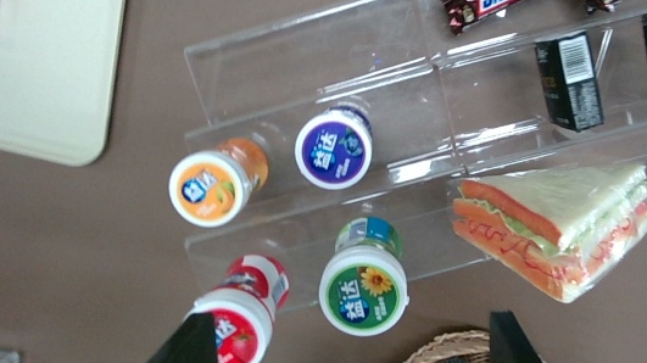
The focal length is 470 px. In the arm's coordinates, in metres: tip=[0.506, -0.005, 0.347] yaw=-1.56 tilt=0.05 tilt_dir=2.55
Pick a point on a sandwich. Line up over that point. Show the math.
Sandwich: at (558, 227)
Going straight down, the gripper lands at: (388, 149)
Gap right in the image ≈ 0.101 m
Gap up in the image ≈ -0.007 m
Image right, in the arm's axes = (cos(yaw), sin(yaw)) = (cos(-1.56), sin(-1.56)) = (0.011, -1.000)
Image up, in the arm's axes = (-sin(yaw), cos(yaw)) = (1.000, 0.011)
Move = gap right * image right + gap up * image up = 0.101 * (0.011, -1.000) + (-0.007) * (1.000, 0.011) = (-0.006, -0.101) m
Target = tip + move = (0.506, -0.005) + (-0.006, -0.101) = (0.500, -0.106) m
Distance to move = sqrt((-0.006)^2 + (-0.101)^2) = 0.101 m
Lined up before moving (within 0.02 m)? 0.101 >= 0.02, so no
